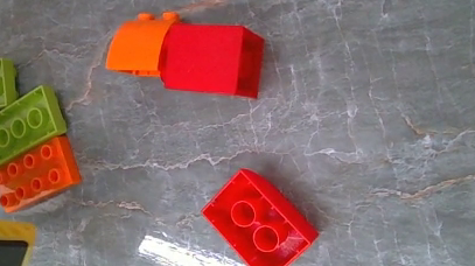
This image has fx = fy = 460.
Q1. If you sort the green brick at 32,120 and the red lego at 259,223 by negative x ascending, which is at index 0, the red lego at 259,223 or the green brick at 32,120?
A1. The red lego

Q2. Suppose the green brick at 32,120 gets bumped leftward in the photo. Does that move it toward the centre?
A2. No

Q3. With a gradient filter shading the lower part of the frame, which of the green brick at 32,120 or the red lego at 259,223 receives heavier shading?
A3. The red lego

